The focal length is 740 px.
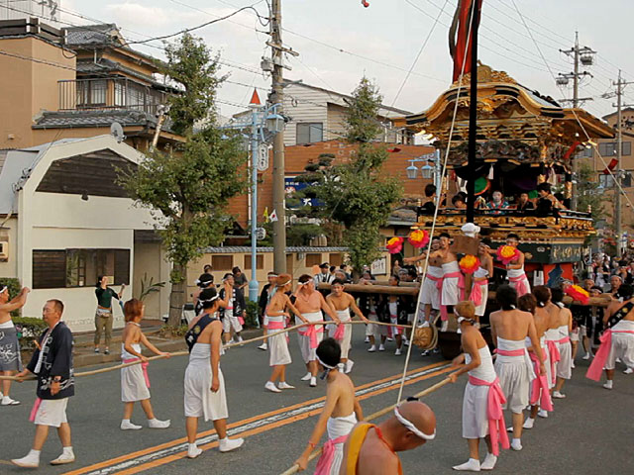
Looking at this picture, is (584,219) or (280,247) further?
(280,247)

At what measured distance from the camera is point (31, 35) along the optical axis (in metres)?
23.8

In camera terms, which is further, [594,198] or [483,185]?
[594,198]

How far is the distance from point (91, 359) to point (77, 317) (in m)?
3.93

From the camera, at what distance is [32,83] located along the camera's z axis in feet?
78.4

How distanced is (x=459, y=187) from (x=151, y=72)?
689 inches

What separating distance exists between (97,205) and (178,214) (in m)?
2.05

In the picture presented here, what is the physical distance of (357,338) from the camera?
1781 cm

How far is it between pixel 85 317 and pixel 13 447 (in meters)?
10.1

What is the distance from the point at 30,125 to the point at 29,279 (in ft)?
29.6

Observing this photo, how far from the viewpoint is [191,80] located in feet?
55.9

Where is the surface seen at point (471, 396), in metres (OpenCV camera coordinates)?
(1.61, 1.66, 7.69)

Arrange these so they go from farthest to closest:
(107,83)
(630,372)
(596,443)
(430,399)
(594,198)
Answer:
(594,198) → (107,83) → (630,372) → (430,399) → (596,443)

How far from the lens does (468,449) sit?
27.4 ft

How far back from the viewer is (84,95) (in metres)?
25.4

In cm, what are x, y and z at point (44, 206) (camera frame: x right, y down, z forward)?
(-636, -73, 1714)

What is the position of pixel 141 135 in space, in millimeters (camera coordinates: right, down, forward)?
(-5496, -3205, 23000)

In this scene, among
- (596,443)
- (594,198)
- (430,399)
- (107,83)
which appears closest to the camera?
(596,443)

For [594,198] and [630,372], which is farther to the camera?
[594,198]

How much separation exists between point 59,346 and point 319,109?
36.0 metres

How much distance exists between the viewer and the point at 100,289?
49.0 feet

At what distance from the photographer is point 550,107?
1375 cm

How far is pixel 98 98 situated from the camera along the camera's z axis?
2553cm
